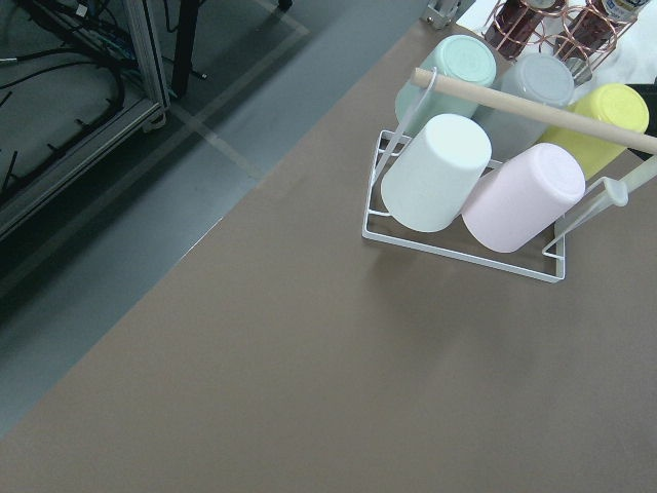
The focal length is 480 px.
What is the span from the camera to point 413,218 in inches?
16.30

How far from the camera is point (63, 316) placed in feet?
3.96

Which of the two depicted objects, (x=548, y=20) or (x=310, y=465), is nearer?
(x=310, y=465)

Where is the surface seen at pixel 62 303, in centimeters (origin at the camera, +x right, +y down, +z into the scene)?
(-68.1, 13.8, 121.7)

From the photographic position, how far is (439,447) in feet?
1.45

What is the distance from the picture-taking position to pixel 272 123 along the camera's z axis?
1.52m

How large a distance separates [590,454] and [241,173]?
1.18 meters

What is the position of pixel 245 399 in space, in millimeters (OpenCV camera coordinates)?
(-74, 134, 426)

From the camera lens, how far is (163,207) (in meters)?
1.36

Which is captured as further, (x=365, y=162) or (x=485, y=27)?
(x=485, y=27)

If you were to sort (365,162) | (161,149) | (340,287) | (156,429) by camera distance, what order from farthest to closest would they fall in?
(161,149)
(365,162)
(340,287)
(156,429)

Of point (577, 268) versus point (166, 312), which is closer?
point (166, 312)

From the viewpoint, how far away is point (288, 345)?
1.477 feet

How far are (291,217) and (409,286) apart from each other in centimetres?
14.2

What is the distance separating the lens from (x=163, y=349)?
0.43 m

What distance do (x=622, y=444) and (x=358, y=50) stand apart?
4.989 ft

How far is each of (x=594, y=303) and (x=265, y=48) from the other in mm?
1421

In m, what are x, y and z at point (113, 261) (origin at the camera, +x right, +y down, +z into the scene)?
(-0.577, 0.032, 1.278)

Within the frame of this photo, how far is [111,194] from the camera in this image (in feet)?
4.41

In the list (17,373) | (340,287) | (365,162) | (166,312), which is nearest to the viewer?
(166,312)

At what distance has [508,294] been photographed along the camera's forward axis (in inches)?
20.22

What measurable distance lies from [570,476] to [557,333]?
5.46 inches

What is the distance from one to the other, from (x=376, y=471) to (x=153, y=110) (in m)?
1.20
